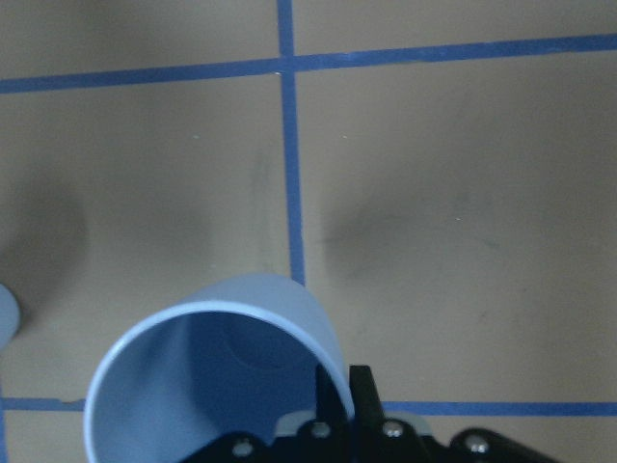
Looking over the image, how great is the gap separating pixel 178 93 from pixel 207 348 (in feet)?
0.591

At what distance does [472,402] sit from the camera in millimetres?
304

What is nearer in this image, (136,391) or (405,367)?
(136,391)

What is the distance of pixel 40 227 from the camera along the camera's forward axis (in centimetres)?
32.7

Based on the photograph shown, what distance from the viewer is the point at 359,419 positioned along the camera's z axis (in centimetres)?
12.4

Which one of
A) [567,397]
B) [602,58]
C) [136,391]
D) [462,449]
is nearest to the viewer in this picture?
[462,449]

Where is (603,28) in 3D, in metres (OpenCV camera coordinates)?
(0.180, -0.124, 0.272)

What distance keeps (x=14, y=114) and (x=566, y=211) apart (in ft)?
1.259

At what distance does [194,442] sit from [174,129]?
20.6 centimetres

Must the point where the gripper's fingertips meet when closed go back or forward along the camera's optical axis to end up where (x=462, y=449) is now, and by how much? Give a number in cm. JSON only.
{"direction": "back", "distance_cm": 5.6}

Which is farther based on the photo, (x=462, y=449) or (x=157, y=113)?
(x=157, y=113)

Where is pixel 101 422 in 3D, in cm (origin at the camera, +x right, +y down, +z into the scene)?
(-6.6, 6.0, 14.1)

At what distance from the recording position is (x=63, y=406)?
33.9 centimetres

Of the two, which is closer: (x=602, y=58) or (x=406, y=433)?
(x=406, y=433)

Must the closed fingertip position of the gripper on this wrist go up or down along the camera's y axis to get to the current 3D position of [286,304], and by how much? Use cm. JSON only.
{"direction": "up", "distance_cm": 3.1}

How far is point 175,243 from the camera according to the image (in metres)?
0.316

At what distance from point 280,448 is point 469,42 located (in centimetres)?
26.5

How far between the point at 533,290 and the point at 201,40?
27.5 cm

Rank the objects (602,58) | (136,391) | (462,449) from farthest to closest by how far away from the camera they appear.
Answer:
(602,58), (136,391), (462,449)

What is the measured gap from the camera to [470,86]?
284 millimetres

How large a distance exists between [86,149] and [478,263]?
28.1cm

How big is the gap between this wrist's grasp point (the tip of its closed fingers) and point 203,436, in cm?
6.7

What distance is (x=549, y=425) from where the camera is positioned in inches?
11.81

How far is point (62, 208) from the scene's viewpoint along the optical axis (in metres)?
0.323

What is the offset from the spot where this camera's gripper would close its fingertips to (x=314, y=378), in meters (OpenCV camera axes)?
(-0.010, 0.013, 0.054)

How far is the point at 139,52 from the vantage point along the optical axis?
12.03 inches

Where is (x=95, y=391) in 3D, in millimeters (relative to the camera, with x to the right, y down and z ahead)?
(-65, 48, 136)
